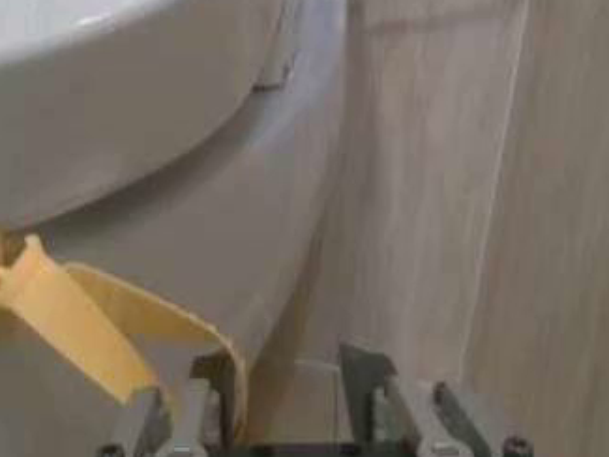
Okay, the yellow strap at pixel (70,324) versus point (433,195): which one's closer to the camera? the yellow strap at pixel (70,324)
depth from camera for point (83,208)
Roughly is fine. ~223mm
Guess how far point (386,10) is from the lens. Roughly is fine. ~801mm
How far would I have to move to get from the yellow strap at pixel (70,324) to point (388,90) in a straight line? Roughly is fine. ~687mm
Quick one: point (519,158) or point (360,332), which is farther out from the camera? point (360,332)
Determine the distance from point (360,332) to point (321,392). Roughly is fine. ~92mm
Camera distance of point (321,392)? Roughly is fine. ~907mm
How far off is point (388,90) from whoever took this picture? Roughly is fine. ~822mm
